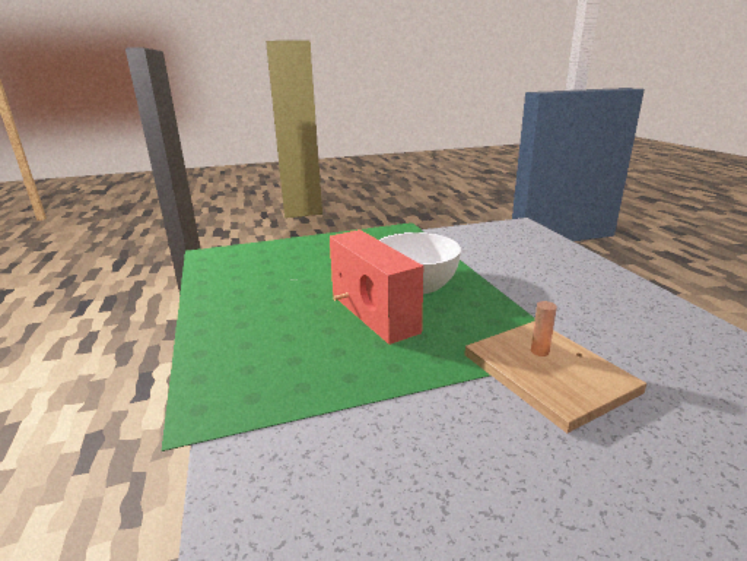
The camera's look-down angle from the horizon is 25 degrees.
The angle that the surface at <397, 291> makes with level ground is 90 degrees.
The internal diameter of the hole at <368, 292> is 36 millimetres.
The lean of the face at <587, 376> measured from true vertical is 90 degrees.
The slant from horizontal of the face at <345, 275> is 90 degrees.
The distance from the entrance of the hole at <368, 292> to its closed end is 7 millimetres.
